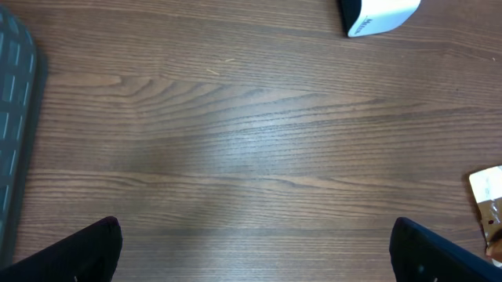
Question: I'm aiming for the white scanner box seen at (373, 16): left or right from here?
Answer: The answer is right.

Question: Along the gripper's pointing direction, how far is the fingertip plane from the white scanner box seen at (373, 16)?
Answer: 30.1 centimetres ahead.

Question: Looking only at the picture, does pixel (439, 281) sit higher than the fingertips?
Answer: No.

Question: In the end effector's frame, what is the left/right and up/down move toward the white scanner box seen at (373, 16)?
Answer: You'd move 15.9 centimetres to the right and 7.4 centimetres up.

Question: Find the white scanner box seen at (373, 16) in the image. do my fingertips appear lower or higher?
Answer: The fingertips are lower in the image.

